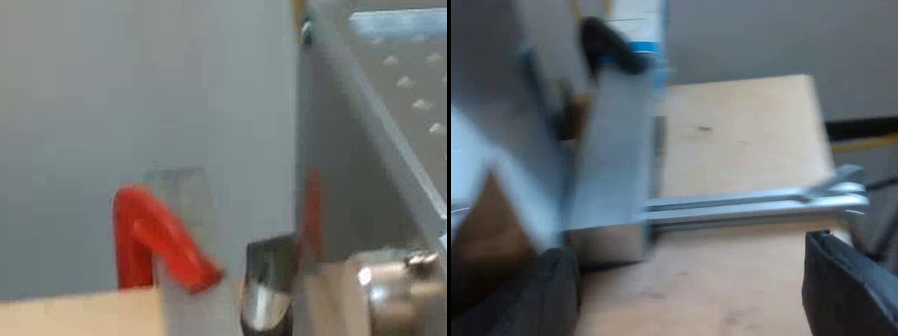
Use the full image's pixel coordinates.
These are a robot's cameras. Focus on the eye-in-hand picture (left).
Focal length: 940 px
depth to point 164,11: 94.8 cm
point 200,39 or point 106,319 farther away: point 200,39
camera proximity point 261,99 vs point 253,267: point 253,267
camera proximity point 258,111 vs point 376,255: point 376,255
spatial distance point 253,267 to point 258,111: 37.8 cm
